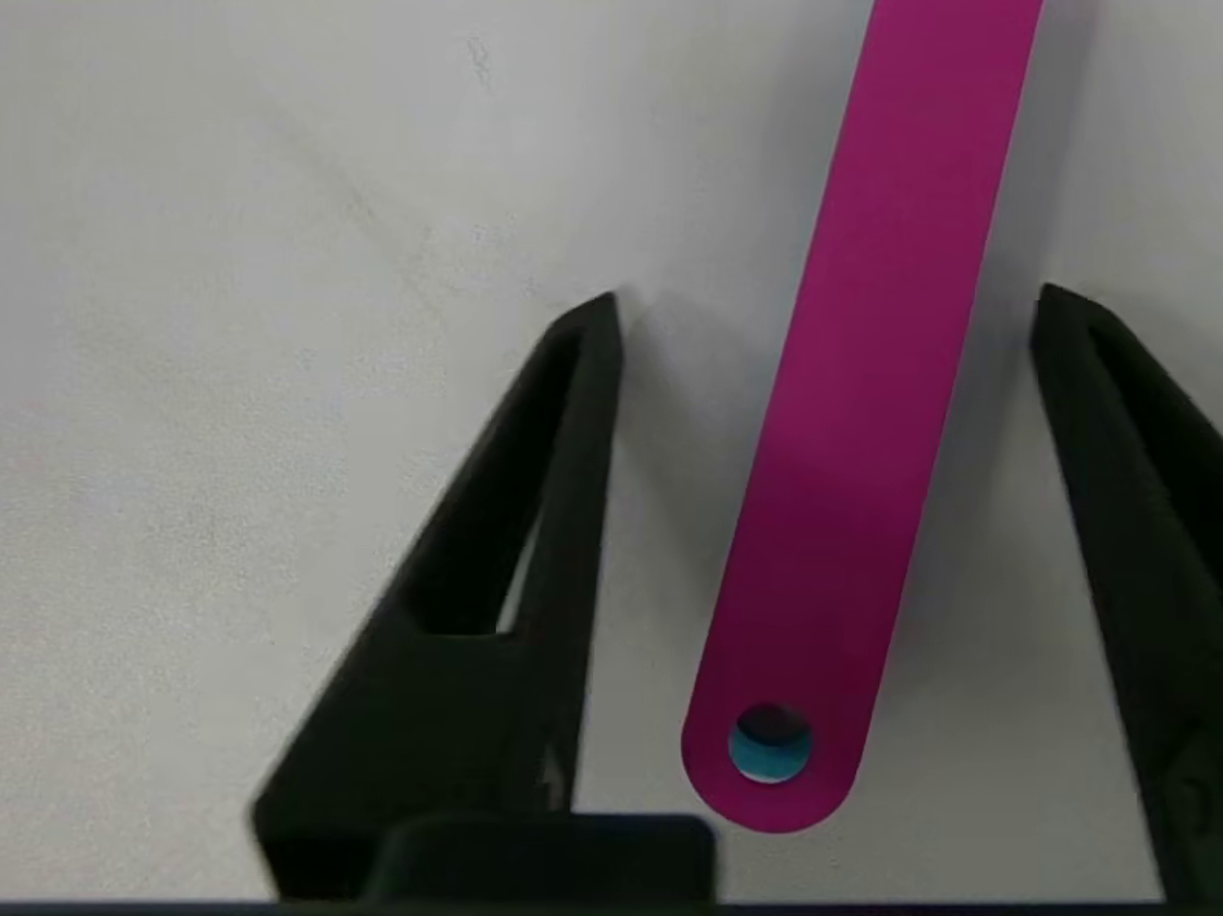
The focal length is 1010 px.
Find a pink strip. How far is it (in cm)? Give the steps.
Position in the image: (800, 633)
Edge pixels: (799, 290), (965, 331)
Span in the image = √((965 − 799)² + (331 − 290)²) = 171 px
Real span ≈ 2.0 cm
Depth = focal length × real span ÷ span in the image = 1010 × 2.0 ÷ 171 = 11.8 cm
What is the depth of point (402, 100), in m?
0.136
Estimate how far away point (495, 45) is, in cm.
13.6
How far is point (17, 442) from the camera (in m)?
0.131
